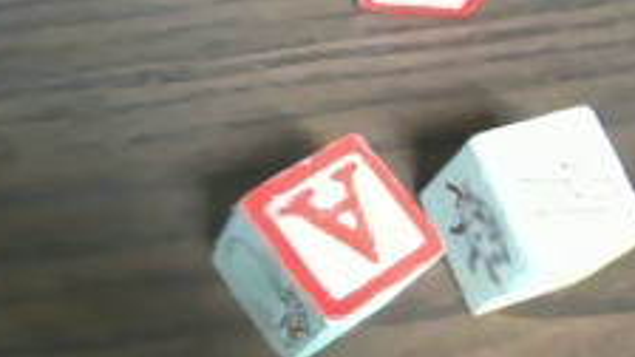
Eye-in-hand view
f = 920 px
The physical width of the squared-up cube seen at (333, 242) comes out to 3.9 cm.
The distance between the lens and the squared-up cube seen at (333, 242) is 17.0 cm.
